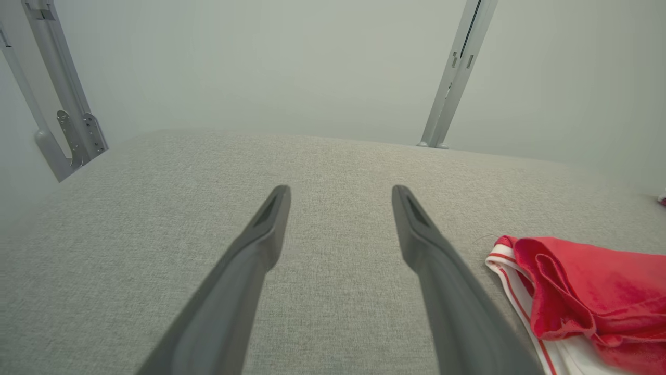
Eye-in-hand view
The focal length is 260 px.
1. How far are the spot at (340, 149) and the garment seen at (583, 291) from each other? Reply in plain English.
The actual distance between the spot at (340, 149) and the garment seen at (583, 291) is close to 31.5 centimetres.
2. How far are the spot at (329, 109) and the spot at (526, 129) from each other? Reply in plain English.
The actual distance between the spot at (329, 109) and the spot at (526, 129) is close to 61.8 centimetres.
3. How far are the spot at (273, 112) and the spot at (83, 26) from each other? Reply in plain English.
The actual distance between the spot at (273, 112) and the spot at (83, 26) is close to 50.0 centimetres.
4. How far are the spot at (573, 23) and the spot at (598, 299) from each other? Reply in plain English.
The actual distance between the spot at (573, 23) and the spot at (598, 299) is close to 77.8 centimetres.
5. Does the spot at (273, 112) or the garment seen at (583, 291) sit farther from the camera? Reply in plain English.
Of the spot at (273, 112) and the garment seen at (583, 291), the one with the larger depth is the spot at (273, 112).
